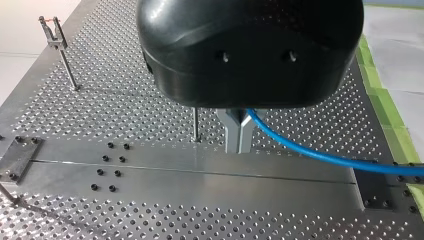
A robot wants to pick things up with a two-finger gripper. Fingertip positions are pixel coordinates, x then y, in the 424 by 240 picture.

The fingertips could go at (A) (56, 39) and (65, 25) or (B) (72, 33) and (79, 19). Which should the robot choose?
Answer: A

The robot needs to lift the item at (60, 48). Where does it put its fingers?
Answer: [[37, 28], [70, 33]]

